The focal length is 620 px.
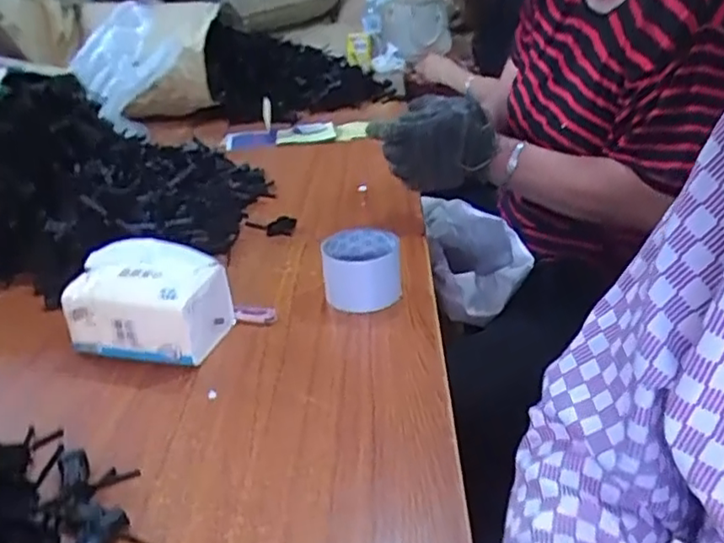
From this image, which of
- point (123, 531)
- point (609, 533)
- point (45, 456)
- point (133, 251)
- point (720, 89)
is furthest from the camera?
point (720, 89)

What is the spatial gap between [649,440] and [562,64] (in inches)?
25.98

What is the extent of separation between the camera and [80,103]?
925 millimetres

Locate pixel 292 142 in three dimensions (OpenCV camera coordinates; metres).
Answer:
(-0.137, -0.254, 1.235)

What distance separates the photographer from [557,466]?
33.8cm

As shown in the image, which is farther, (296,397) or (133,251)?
(133,251)

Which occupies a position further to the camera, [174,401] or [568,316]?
[568,316]

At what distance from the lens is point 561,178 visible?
759 mm

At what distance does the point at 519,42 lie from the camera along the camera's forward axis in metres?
0.930

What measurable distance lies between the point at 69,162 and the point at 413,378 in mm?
576

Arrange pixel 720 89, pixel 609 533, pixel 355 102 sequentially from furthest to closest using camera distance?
pixel 355 102 > pixel 720 89 > pixel 609 533

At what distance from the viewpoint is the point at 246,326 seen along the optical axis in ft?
2.098

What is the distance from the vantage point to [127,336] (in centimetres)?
58.6

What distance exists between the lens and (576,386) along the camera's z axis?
1.144ft

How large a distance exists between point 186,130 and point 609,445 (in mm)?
1248

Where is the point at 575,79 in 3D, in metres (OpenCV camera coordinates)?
(0.273, -0.245, 0.798)

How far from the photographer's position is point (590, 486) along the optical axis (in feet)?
1.080

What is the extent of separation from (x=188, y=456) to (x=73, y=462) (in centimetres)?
8.3

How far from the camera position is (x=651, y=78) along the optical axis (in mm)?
702

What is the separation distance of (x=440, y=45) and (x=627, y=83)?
1236mm

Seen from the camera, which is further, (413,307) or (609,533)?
(413,307)

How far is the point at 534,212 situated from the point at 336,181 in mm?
303

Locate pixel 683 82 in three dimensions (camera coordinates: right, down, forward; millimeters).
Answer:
(349, -206, 678)
